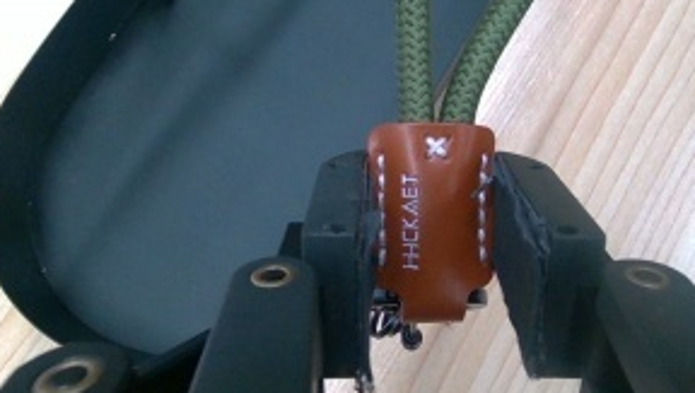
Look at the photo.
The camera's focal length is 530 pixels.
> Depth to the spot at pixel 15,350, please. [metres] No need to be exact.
0.25 m
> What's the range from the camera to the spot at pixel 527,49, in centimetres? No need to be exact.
24 cm
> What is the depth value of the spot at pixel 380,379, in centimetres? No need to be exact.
23 cm
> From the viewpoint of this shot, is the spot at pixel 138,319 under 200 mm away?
No
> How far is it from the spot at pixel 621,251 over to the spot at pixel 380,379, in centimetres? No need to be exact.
12 cm
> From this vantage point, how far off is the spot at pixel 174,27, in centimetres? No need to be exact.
26 cm
